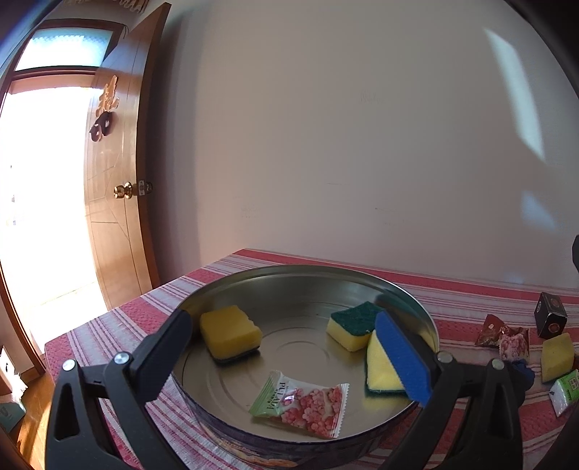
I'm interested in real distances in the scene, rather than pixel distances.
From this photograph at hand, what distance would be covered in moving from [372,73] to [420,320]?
20.50 inches

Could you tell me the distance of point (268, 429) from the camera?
13.4cm

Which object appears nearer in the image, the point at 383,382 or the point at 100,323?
the point at 383,382

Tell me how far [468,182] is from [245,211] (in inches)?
23.23

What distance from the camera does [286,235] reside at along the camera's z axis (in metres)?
0.591

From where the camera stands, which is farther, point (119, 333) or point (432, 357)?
point (119, 333)

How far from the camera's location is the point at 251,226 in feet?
2.072

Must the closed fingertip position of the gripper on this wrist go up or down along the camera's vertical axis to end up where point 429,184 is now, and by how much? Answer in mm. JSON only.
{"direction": "up", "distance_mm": 172}

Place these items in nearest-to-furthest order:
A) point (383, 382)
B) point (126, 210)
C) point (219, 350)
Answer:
point (383, 382) → point (219, 350) → point (126, 210)

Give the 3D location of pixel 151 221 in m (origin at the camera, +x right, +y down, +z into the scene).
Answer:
(-0.562, -0.111, 0.824)

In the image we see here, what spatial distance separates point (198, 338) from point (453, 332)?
34.8 cm

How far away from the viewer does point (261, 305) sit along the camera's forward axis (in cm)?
31.1

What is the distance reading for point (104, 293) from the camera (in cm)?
112.5

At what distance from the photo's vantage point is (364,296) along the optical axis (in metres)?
0.287

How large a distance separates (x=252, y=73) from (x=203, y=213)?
478 millimetres

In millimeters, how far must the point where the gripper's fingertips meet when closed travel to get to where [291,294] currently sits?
199

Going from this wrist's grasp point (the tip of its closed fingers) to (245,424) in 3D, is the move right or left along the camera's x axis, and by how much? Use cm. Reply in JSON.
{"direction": "left", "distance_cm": 3.1}

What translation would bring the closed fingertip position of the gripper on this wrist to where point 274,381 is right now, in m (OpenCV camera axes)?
(-0.007, 0.087, 0.043)

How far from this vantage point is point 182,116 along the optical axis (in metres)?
0.649

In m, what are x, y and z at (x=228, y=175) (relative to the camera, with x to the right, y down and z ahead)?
(-0.163, -0.214, 0.622)

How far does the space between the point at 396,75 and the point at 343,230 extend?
16.23 inches

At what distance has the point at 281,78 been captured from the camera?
468mm

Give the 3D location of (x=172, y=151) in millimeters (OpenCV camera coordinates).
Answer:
(-423, -364, 709)

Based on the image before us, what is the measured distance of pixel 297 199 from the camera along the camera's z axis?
21.57 inches

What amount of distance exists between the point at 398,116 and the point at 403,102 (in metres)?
0.041

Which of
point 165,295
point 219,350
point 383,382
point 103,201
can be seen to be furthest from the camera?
point 103,201

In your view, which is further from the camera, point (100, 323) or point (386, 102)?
point (386, 102)
